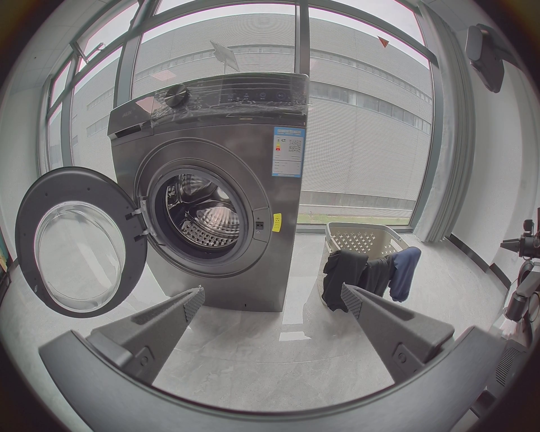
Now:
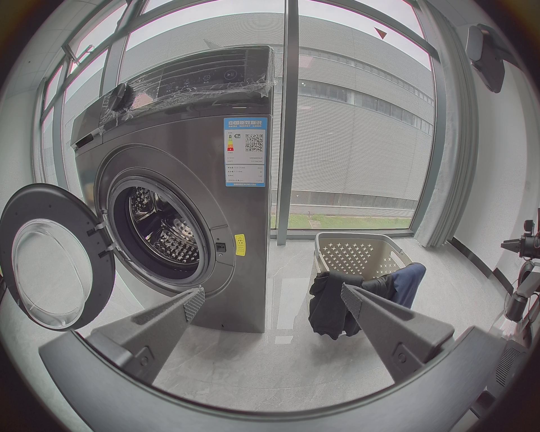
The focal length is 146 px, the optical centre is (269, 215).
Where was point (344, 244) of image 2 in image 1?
[350, 233]
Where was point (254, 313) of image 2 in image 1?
[277, 289]
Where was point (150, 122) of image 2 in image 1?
[210, 122]
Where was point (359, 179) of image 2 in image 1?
[361, 177]
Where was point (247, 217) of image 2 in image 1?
[285, 200]
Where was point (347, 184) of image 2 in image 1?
[350, 182]
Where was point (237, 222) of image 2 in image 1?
[276, 205]
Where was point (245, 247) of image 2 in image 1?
[281, 225]
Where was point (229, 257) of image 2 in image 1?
[265, 234]
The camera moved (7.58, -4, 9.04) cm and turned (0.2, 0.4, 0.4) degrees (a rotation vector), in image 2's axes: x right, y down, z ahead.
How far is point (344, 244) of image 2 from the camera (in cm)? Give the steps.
In image 1: (350, 233)
Lens distortion: too large to triangulate
Depth ≈ 60.9 cm
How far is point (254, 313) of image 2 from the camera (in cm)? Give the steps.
In image 1: (277, 289)
Lens distortion: too large to triangulate
Depth ≈ 41.8 cm
